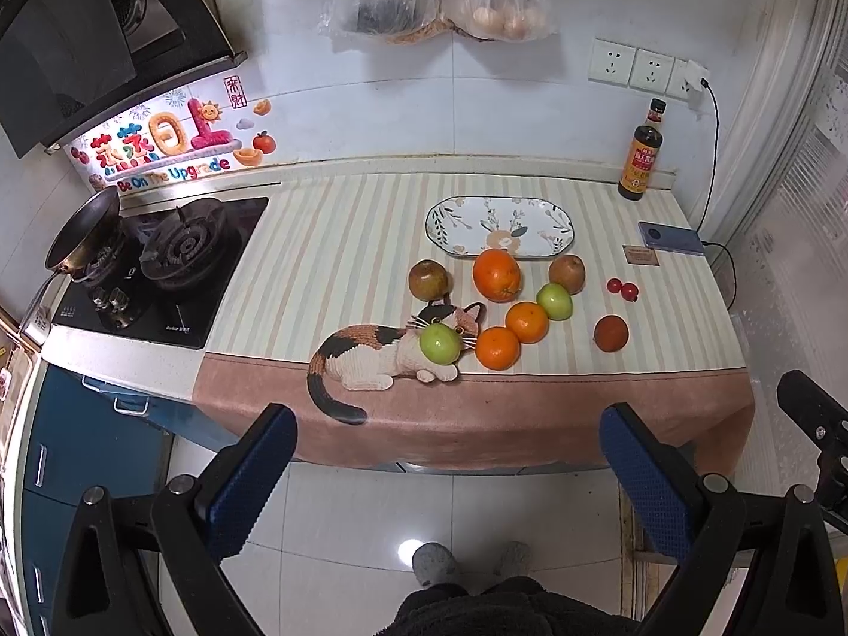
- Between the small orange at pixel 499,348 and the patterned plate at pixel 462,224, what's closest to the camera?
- The small orange.
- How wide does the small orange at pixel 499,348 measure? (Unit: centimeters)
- 6.4 centimeters.
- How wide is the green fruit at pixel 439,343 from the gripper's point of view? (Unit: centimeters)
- 6.4 centimeters.
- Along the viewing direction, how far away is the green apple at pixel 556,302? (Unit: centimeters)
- 54.8 centimeters.
